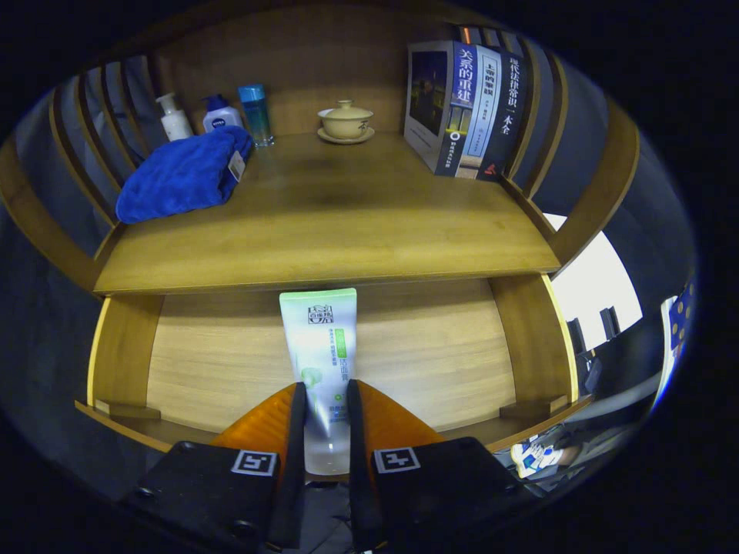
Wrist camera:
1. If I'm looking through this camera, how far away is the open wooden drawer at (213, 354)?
25.1 centimeters.
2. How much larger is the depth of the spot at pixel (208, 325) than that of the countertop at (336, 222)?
Something like 3.8 centimeters.
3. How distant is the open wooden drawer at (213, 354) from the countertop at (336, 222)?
Roughly 23.0 centimeters.
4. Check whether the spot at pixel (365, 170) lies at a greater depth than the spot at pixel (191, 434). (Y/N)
Y
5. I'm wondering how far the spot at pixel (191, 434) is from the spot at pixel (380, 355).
Around 24.2 centimeters.
